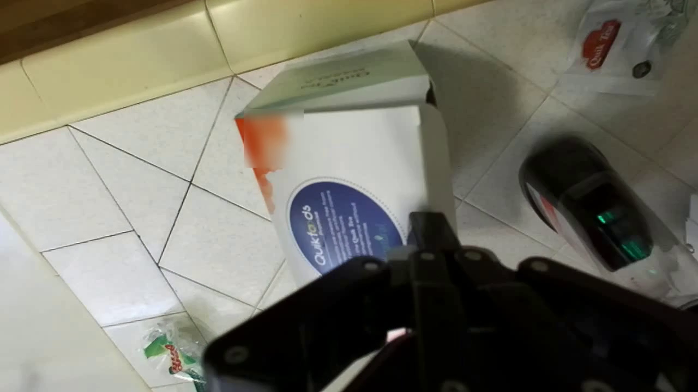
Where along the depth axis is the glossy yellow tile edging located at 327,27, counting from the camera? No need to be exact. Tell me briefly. Somewhere near 287 mm.
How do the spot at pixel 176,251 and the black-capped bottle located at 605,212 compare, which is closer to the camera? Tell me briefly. The black-capped bottle located at 605,212, by the look of it.
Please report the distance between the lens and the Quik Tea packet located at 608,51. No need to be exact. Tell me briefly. It's roughly 286 mm from the lens.
